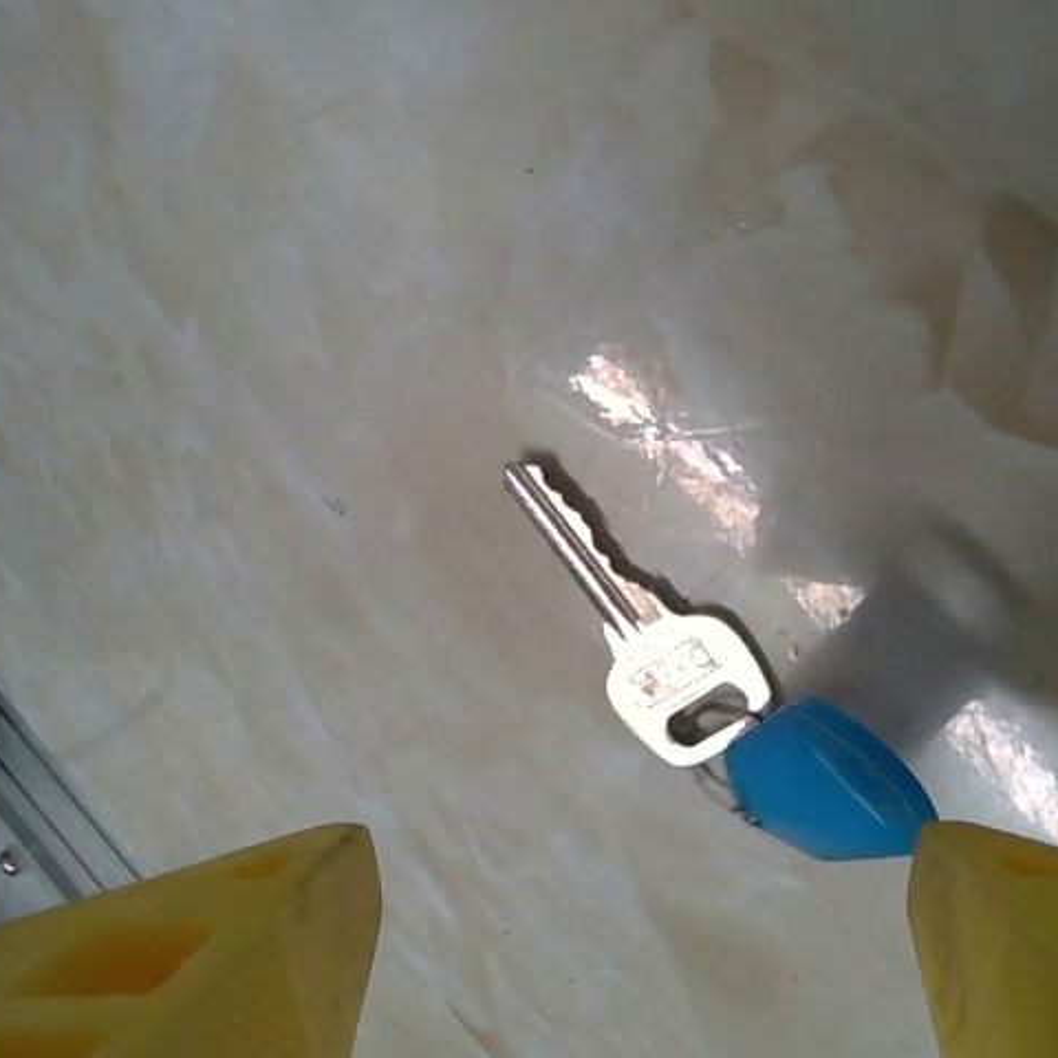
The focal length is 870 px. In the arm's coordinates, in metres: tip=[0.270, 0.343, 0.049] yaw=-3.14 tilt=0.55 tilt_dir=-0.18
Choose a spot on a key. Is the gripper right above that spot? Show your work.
Key: pixel (673, 662)
Spot straight below the gripper: (756, 736)
Offset right in the image ≈ -0.017 m
Offset up in the image ≈ 0.002 m
Image right, in the arm's axes = (cos(yaw), sin(yaw)) = (cos(-3.14), sin(-3.14)) = (-1.000, -0.002)
Image up, in the arm's axes = (-sin(yaw), cos(yaw)) = (0.002, -1.000)
Move = offset right × image right + offset up × image up = -0.017 × (-1.000, -0.002) + 0.002 × (0.002, -1.000) = (0.017, -0.002) m
Goal = tip + move = (0.270, 0.343) + (0.017, -0.002) = (0.287, 0.341) m
Distance to move = √(0.017² + (-0.002)²) = 0.017 m
Lined up (within 0.02 m)? 0.017 < 0.02, so yes
